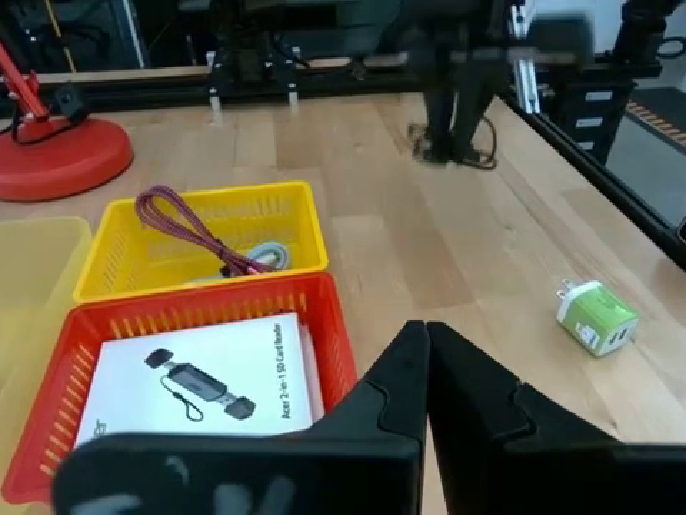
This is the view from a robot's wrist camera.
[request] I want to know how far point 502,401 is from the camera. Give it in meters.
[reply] 0.066m
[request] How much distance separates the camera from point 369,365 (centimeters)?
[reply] 30.2cm
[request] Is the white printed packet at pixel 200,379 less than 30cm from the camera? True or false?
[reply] True
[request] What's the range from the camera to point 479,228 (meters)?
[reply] 0.417m
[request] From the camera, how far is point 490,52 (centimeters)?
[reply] 33.5cm
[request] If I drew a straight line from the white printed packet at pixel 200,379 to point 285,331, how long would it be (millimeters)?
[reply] 55mm
